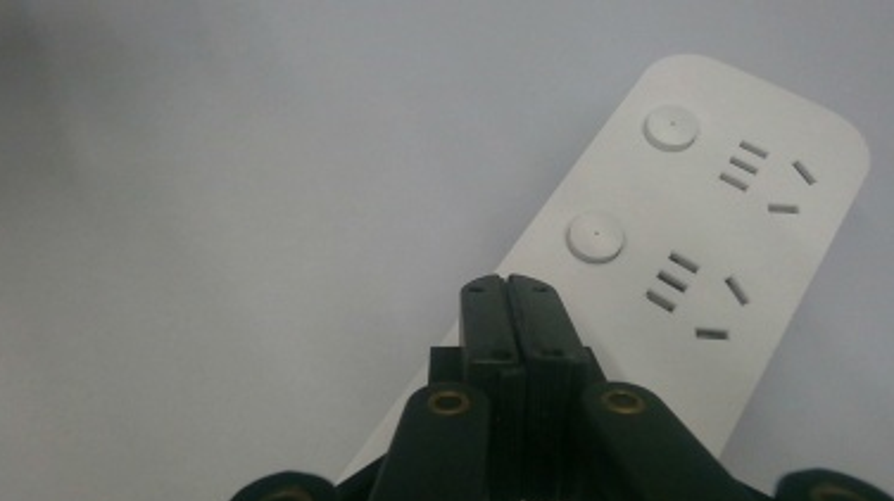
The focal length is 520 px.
Range to the strip (cm)? Roughly is fine.

14

Quick one: is the round button under 3 cm wide? True or false?

true

At what distance from the camera does the round button appear (cm)? Roughly is fine.

14

The round button at (595, 236) from the strip at (704, 226), distance (cm)? Roughly is fine.

3

